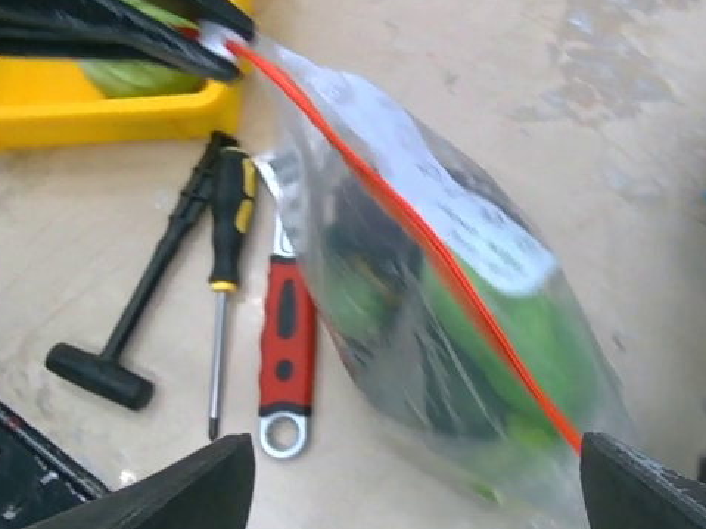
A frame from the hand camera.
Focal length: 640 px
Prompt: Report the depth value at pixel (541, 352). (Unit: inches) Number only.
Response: 9.1

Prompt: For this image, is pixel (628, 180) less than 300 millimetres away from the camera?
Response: no

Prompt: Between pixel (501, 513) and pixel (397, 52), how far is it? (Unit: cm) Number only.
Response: 34.1

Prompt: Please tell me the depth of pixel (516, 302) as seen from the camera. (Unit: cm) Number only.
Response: 22.7

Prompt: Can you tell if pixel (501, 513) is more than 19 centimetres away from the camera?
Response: yes

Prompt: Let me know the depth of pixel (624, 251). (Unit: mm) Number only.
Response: 409

